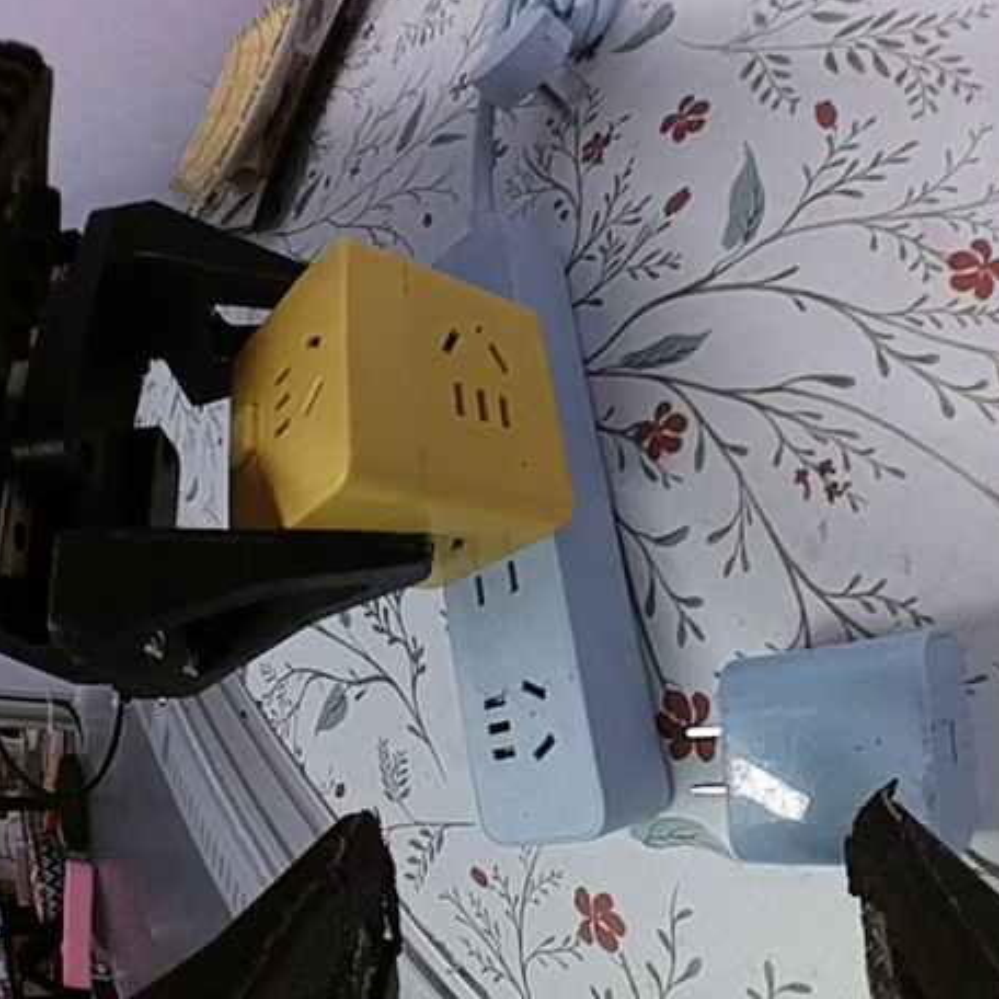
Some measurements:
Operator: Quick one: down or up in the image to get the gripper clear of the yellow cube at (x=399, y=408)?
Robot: Down
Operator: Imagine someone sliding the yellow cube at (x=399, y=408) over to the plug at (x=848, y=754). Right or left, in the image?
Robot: Right
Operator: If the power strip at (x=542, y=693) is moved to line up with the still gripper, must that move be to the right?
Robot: Yes
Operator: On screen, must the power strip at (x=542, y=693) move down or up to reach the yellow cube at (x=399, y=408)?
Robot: Up
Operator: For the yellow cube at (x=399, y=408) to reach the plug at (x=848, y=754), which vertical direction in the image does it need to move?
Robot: Down
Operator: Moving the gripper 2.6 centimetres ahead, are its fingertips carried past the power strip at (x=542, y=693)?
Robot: No
